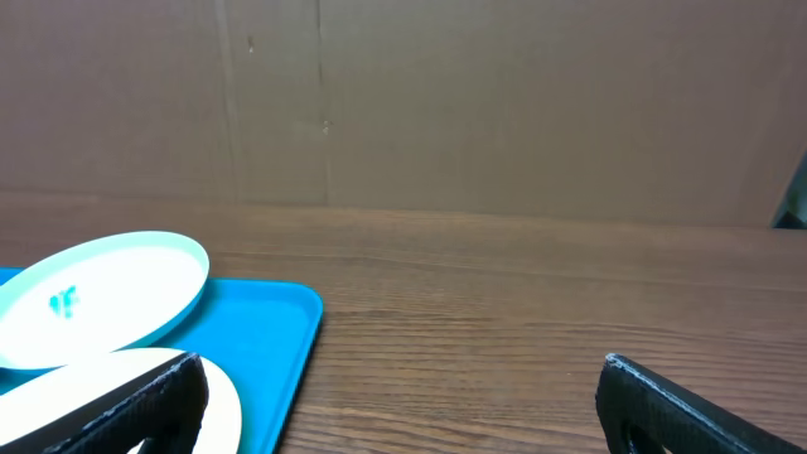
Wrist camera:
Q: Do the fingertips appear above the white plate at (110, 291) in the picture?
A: No.
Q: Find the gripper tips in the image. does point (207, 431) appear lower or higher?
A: Point (207, 431) is lower in the image.
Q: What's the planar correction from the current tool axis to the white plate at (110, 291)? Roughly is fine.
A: In the gripper's own frame, pointing the fingers straight at the white plate at (110, 291) calls for a shift of 29 cm left and 16 cm down.
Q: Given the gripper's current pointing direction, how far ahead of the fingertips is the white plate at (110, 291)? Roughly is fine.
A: The along-axis distance from the fingertips to the white plate at (110, 291) works out to 27 cm.
